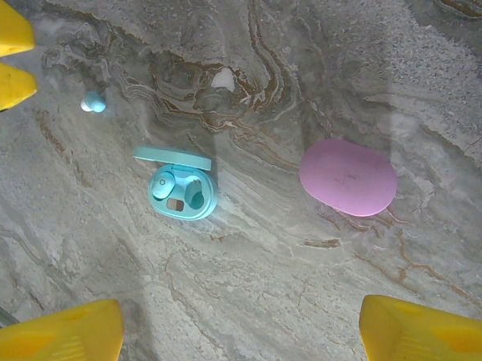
To blur out the pink case located at [346, 176] for privacy, which half of the image should I blur, left or right?
Answer:
Right
Suppose the image is mirrored so that its left and right trade places. Is the pink case located at [346, 176] then on the left or right side?
Answer:
Left
Which side of the earbud located at [164, 181] do I put my fingers on to slide it farther from the gripper, right or left, in the camera view?
Answer:
Right
